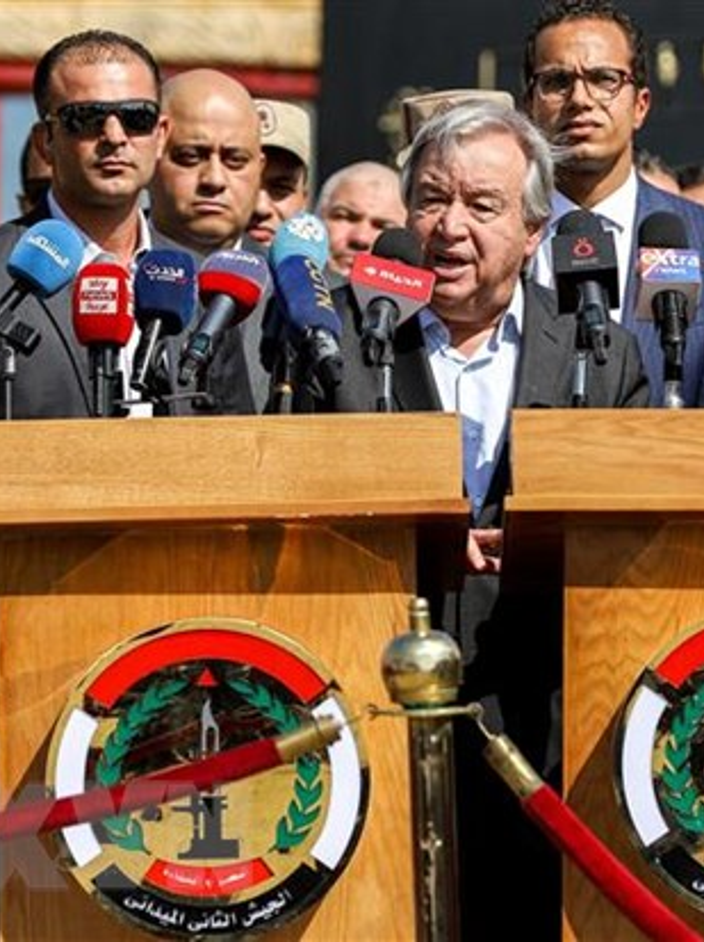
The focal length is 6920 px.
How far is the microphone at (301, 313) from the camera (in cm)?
1146.3
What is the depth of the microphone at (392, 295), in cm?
1186.7
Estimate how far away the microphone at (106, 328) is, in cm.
1119.3
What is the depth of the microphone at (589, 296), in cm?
1195.7
